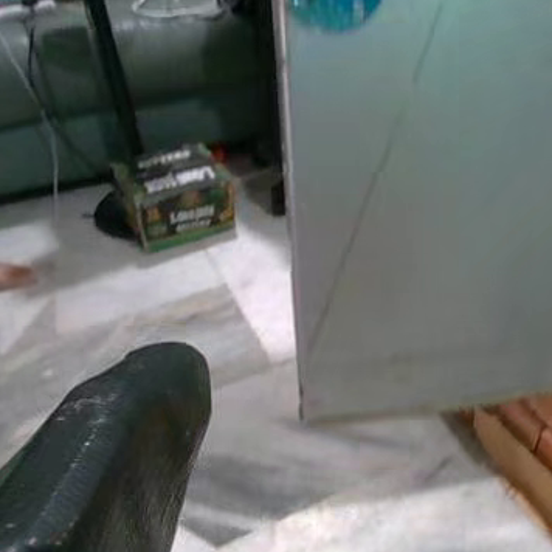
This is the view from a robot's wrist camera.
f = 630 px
Q: please estimate depth for the small green box at (179, 191)
Measure in feet. No need to be exact. Tell me briefly.
A: Looks like 5 ft.
